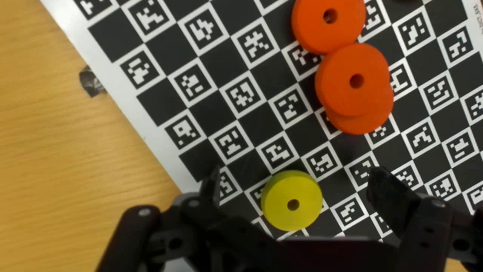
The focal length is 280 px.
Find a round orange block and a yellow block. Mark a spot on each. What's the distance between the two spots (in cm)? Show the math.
Round orange block: pixel (327, 20), depth ≈ 14.5 cm
Yellow block: pixel (292, 193), depth ≈ 16.0 cm
Difference across the image ≈ 9.5 cm
Depth difference = 16.0 − 14.5 = 1.5 cm
Distance = √(difference across the image² + depth difference²) = √(9.5² + 1.5²) = 9.6 cm
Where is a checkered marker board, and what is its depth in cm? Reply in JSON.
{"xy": [203, 67], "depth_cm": 14.9}
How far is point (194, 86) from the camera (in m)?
0.151
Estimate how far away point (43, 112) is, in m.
0.170
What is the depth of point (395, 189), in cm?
13.1
